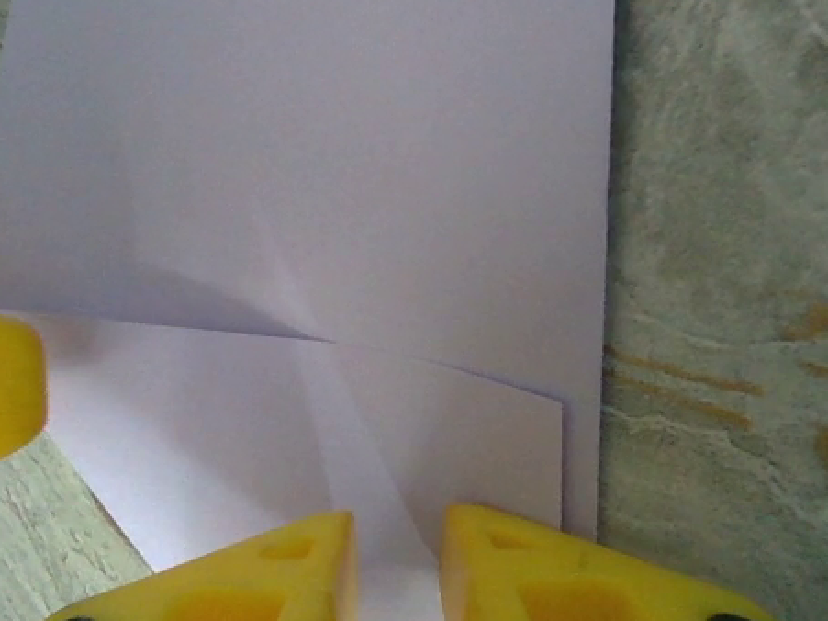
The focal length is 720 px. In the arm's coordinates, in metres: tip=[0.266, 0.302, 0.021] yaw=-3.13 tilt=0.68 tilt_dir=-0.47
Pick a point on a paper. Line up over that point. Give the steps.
Paper: pixel (303, 105)
Going straight down, the gripper lands at: (419, 531)
Gap right in the picture ≈ -0.016 m
Gap up in the picture ≈ 0.056 m
Picture right, in the arm's axes = (cos(yaw), sin(yaw)) = (cos(-3.13), sin(-3.13)) = (-1.000, -0.012)
Picture up, in the arm's axes = (-sin(yaw), cos(yaw)) = (0.012, -1.000)
Move = gap right × picture right + gap up × picture up = -0.016 × (-1.000, -0.012) + 0.056 × (0.012, -1.000) = (0.017, -0.056) m
Target = tip + move = (0.266, 0.302) + (0.017, -0.056) = (0.283, 0.246) m
Distance to move = √(0.017² + (-0.056)²) = 0.059 m
Already lined up (within 0.02 m)? 0.059 ≥ 0.02, so no
